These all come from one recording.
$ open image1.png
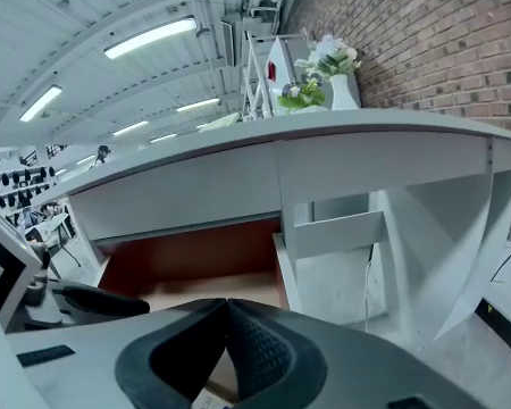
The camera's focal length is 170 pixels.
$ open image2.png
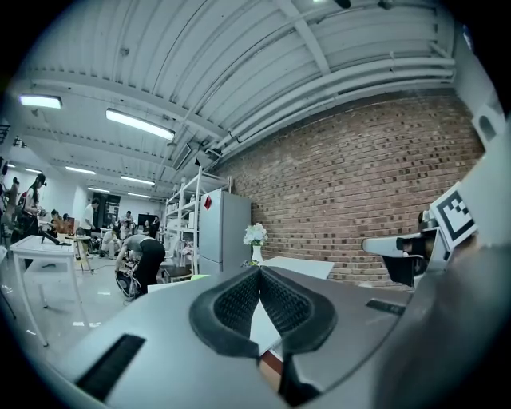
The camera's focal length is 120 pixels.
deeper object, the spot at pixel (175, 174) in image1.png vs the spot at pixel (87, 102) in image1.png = The spot at pixel (87, 102) in image1.png.
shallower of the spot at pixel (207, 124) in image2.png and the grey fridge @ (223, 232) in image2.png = The grey fridge @ (223, 232) in image2.png.
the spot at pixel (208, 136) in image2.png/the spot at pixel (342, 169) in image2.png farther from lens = The spot at pixel (208, 136) in image2.png.
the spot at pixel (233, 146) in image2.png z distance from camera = 1973 millimeters.
